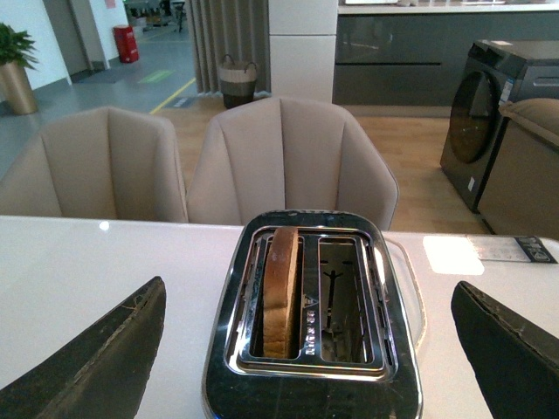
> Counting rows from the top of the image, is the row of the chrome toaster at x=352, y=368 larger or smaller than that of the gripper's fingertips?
larger
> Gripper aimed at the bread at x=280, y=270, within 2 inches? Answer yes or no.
no
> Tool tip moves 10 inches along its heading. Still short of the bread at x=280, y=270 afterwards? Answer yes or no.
no
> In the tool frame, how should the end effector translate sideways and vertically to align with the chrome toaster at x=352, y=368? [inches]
right: 1.6 inches, then down: 5.6 inches
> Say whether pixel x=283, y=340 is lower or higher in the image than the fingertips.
lower
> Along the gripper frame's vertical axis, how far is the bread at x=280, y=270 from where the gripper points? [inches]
down: 4.2 inches
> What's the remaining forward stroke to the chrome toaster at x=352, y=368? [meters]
0.076 meters
